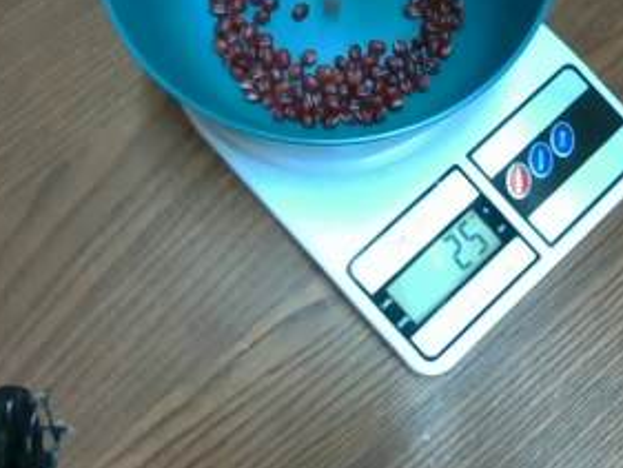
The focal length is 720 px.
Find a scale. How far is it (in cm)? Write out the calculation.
Location: (435, 216)
Edges: (308, 251), (551, 34)
Span in the image = √((551 - 308)² + (251 - 34)²) = 326 px
Physical span ≈ 14.9 cm
Depth = focal length × physical span / span in the image = 720 × 14.9 / 326 = 32.9 cm
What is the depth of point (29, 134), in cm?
33.6
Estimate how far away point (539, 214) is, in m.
0.318
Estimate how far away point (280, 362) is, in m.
0.313
